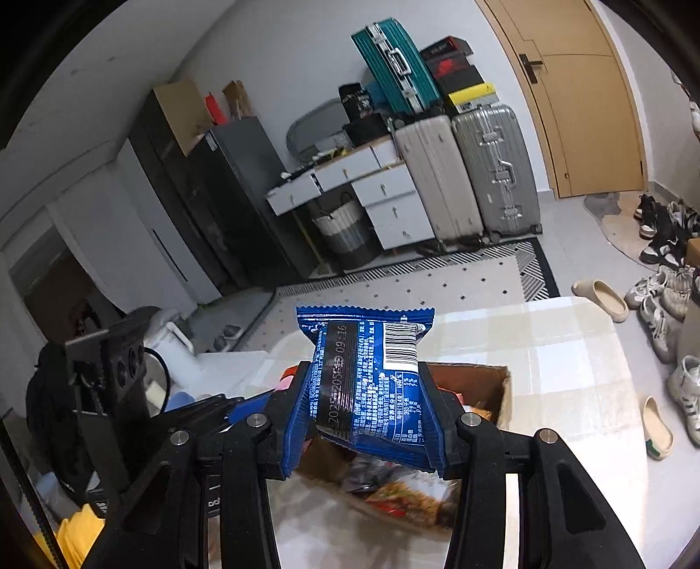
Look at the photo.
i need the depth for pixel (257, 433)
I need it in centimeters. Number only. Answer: 6.8
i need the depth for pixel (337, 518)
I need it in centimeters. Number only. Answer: 26.5
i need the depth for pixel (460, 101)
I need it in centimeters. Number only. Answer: 118.2
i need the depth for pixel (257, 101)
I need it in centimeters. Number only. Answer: 182.7
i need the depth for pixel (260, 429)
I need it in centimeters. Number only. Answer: 7.0
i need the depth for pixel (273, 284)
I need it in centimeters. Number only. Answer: 257.3
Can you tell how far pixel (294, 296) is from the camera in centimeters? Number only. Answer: 222.8
